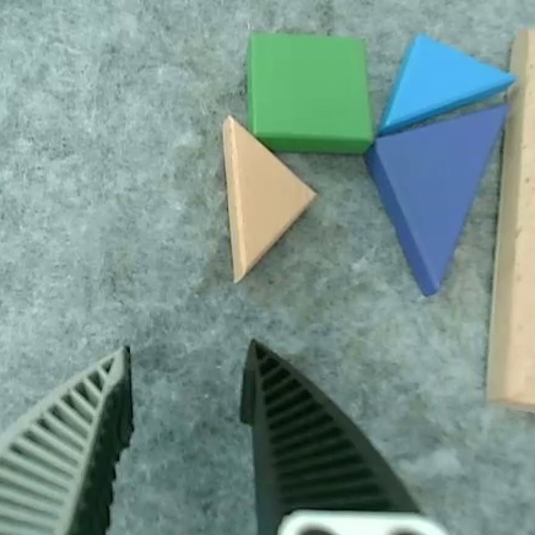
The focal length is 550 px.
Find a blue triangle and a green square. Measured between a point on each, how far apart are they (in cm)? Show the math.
Blue triangle: pixel (427, 168), depth: about 16.2 cm
Green square: pixel (309, 104), depth: about 16.1 cm
Difference across the image: about 3.9 cm
Depth difference = 16.2 - 16.1 = 0.1 cm
Straight-line distance = sqrt(difference across the image^2 + depth difference^2) = sqrt(3.9^2 + 0.1^2) = 3.9 cm
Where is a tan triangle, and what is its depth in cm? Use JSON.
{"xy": [269, 196], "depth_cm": 15.3}
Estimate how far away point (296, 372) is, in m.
0.119
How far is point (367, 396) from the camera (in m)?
0.153
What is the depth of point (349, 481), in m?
0.089
